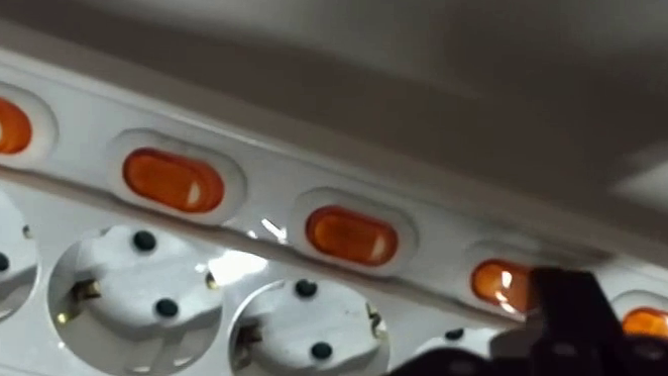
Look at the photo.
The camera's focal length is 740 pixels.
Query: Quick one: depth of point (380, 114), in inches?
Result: Roughly 8.0 inches.
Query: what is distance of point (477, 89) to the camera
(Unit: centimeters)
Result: Its depth is about 20.0 centimeters.
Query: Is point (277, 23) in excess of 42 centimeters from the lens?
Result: no
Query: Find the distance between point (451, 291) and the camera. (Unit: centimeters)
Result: Roughly 18.0 centimeters.
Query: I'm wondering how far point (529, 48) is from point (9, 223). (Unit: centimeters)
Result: They're about 13.8 centimeters apart.
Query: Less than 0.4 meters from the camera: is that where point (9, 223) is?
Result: yes
